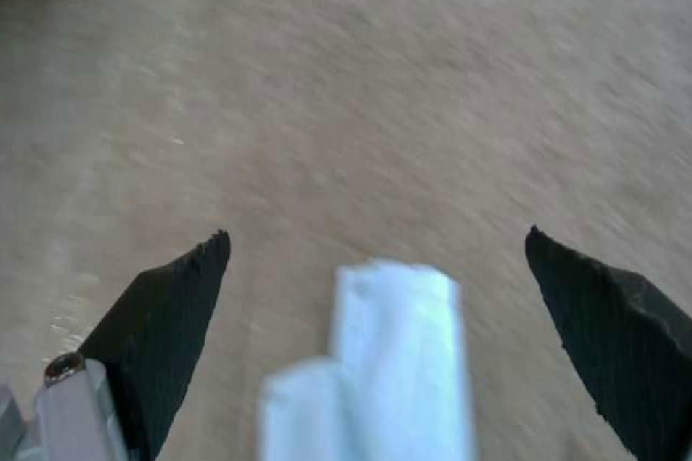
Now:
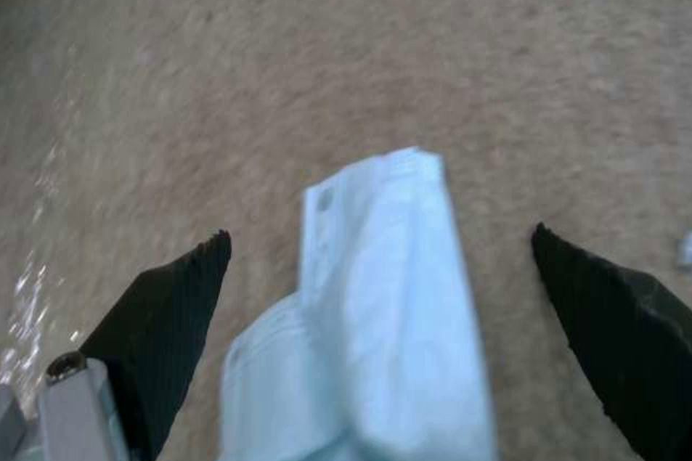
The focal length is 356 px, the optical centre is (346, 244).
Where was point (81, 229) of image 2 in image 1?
[128, 235]
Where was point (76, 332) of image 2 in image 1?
hidden
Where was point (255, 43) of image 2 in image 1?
[311, 120]
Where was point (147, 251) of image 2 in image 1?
hidden
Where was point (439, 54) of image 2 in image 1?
[463, 190]
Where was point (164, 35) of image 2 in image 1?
[226, 79]
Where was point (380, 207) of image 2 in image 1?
[408, 314]
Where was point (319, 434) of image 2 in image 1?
out of view
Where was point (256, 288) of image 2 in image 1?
[289, 340]
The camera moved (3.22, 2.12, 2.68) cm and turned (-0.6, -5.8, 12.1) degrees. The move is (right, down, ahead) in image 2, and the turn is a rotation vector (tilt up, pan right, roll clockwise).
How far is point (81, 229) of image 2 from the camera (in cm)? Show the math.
Same point in image 1: (128, 235)
Lens distortion: small
Corrected for the turn = (128, 235) rotated by (0.6, 5.8, -12.1) degrees = (177, 272)
Parallax in x = 177 - 81 = 96 px
Pixels from centre = 177 - 346 = -169 px
Depth = (focal length × move right - pixels from centre × move ahead) / parallax = (356 × 3.22 - (-169) × 2.68) / 96 = (1146.32 - (-452.92)) / 96 = 1599.24 / 96 = 16.7 cm
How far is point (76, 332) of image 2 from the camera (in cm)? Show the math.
Same point in image 1: hidden, so can't triangulate
Depth ≈ 15.0 cm
